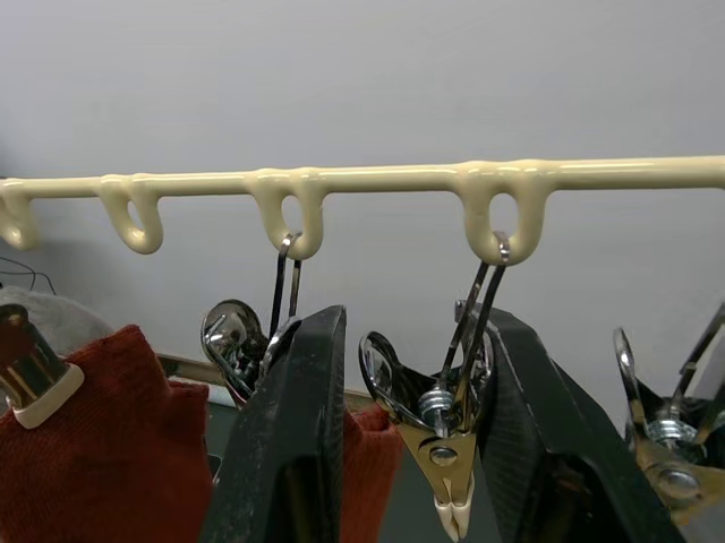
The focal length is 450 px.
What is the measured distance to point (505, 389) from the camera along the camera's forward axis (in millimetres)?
73

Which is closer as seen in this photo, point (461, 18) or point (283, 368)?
point (283, 368)

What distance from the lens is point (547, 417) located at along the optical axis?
6.4 cm

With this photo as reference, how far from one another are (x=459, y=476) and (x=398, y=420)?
1.6 centimetres

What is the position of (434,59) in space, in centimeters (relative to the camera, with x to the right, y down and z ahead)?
(11.0, -32.5, 67.5)

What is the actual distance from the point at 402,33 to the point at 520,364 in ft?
2.297

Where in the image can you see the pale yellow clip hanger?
(384, 177)

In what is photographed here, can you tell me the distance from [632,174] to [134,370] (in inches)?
5.09

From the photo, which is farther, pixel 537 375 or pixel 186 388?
pixel 186 388

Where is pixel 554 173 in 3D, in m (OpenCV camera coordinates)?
(0.030, -0.015, 0.069)

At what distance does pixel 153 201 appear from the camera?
0.308 feet

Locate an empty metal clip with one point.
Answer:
[442,417]

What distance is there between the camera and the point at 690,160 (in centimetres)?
6.3

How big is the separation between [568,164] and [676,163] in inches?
0.57

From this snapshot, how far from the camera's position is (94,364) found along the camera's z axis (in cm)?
11.7

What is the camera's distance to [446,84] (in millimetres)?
690

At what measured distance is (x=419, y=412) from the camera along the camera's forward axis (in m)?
0.090

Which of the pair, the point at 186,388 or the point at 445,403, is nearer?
the point at 445,403

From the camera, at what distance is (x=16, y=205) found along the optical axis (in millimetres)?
109
